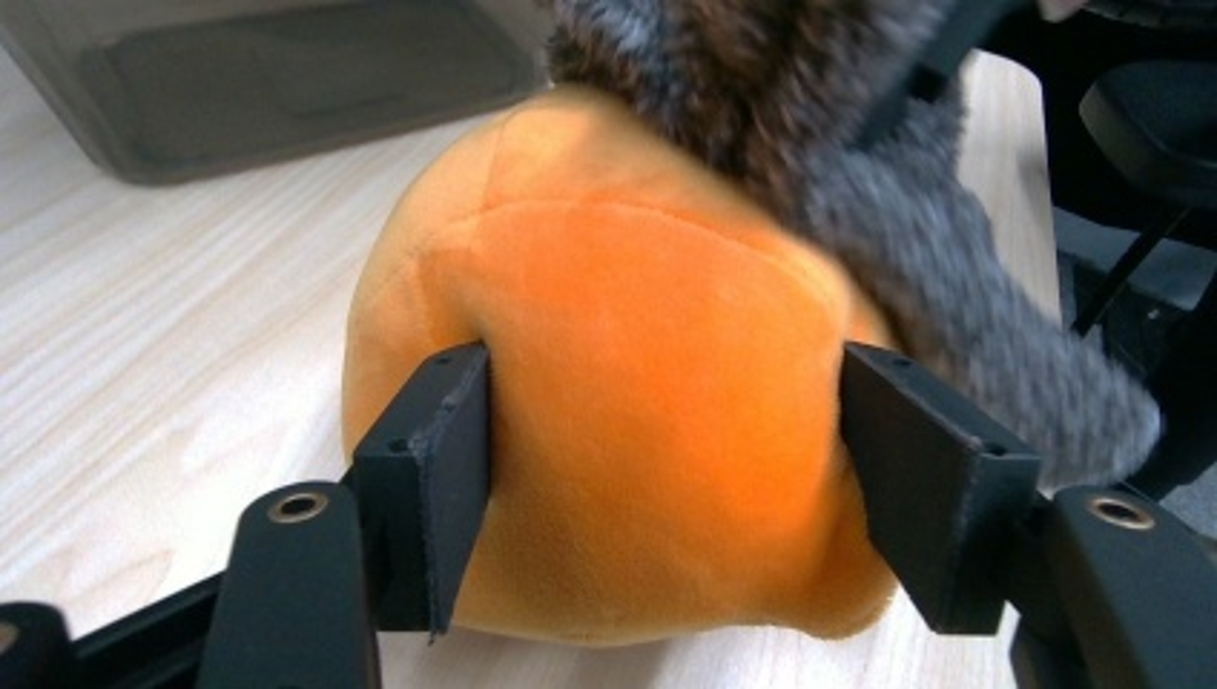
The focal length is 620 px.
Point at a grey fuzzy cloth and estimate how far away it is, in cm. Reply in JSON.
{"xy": [753, 78], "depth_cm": 9.0}
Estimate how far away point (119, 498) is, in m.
0.163
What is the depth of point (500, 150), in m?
0.090
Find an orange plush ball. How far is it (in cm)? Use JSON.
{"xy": [572, 251], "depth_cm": 8.3}
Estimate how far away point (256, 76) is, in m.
0.218
